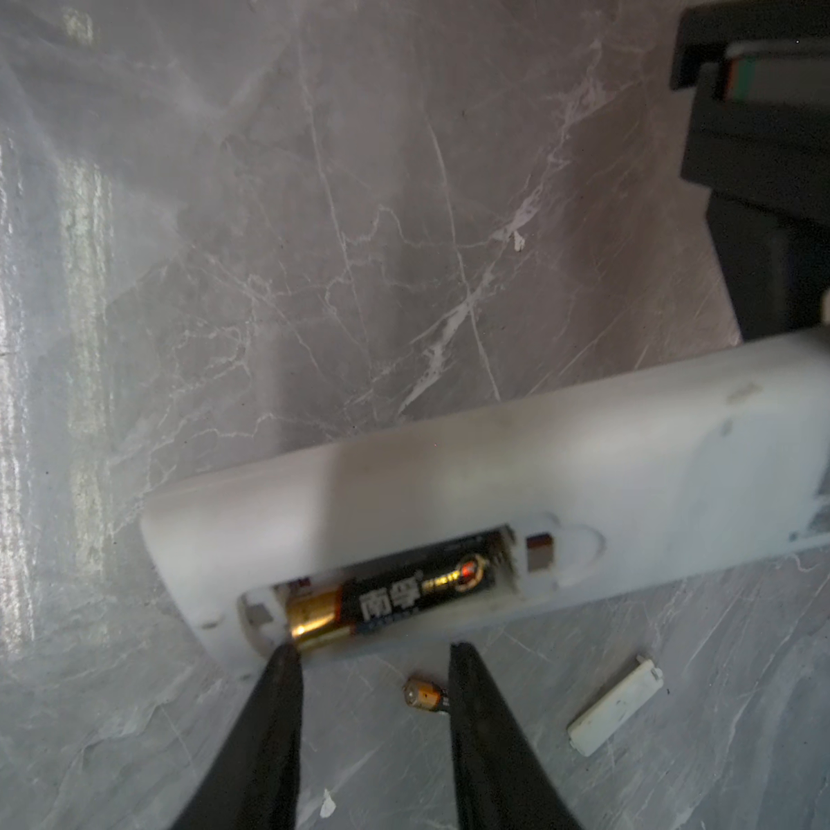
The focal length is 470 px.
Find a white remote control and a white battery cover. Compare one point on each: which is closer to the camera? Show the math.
White remote control: at (564, 460), depth ≈ 7.9 cm
White battery cover: at (616, 707), depth ≈ 25.8 cm
Depths: 7.9 < 25.8
Answer: white remote control
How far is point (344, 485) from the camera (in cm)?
8.0
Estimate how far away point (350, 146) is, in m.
0.170
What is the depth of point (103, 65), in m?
0.141
